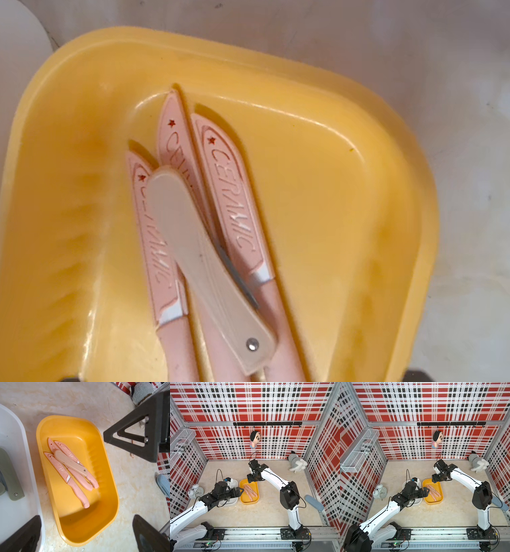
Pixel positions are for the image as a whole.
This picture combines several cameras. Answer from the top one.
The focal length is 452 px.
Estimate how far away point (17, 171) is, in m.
0.193
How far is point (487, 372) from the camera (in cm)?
20.7
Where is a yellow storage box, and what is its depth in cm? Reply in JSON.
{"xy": [349, 206], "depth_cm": 21.7}
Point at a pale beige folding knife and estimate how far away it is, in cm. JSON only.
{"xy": [210, 269], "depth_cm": 23.2}
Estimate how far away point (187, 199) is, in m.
0.233
